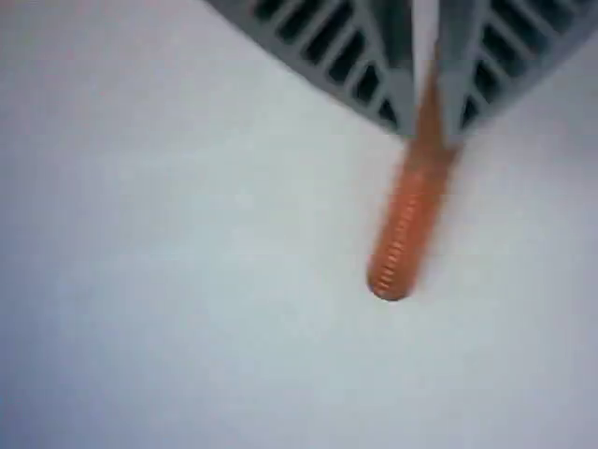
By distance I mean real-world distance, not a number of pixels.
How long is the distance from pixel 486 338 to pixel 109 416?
0.481 feet

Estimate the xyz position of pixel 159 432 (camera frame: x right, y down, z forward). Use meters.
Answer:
(-0.046, 0.076, 0.152)

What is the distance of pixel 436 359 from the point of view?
17.1cm

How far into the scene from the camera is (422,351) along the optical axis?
0.560 feet

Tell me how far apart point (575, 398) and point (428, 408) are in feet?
0.198

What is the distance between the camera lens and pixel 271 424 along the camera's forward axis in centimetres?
15.6

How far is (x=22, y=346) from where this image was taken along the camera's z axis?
0.156m

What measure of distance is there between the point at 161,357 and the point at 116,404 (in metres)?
0.021

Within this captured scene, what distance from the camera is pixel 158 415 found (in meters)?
0.153

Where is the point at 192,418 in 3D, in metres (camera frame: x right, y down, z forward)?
(-0.035, 0.072, 0.154)

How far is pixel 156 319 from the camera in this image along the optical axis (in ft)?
0.534

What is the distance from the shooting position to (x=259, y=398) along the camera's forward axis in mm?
158

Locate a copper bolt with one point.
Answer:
[402, 234]

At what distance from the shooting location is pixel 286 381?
15.9 cm

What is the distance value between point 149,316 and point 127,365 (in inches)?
0.73
